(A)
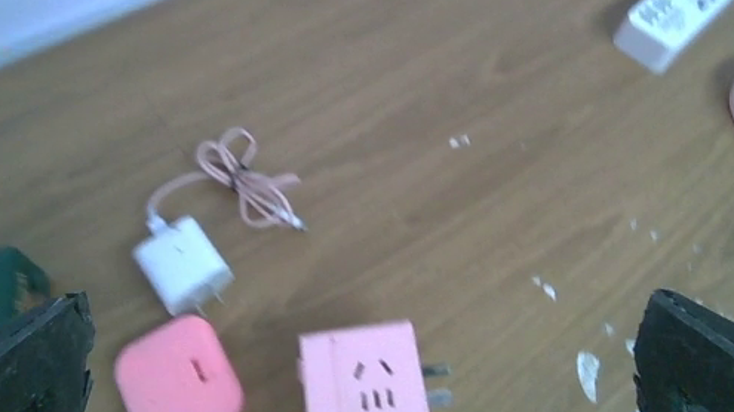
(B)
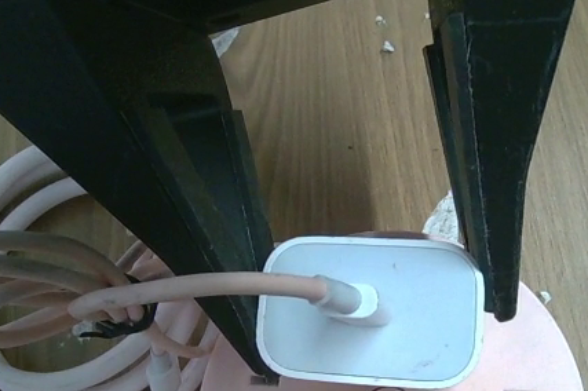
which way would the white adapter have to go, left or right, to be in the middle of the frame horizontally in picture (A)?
Right.
